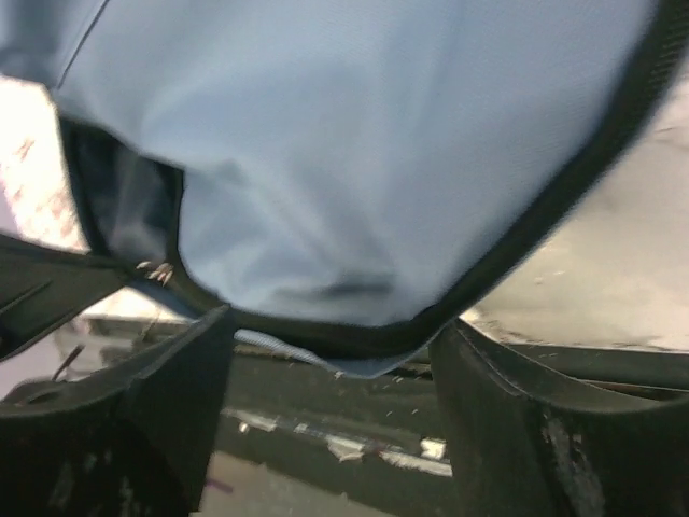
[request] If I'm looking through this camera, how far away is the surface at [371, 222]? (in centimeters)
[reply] Roughly 14.0 cm.
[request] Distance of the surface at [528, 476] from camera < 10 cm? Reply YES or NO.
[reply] YES
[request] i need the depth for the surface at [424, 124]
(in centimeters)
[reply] About 12.4 cm.
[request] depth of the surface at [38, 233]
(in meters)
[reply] 0.582 m or so.
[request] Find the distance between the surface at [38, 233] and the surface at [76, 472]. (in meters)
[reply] The distance is about 0.653 m.
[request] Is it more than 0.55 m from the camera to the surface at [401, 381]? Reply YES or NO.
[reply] NO
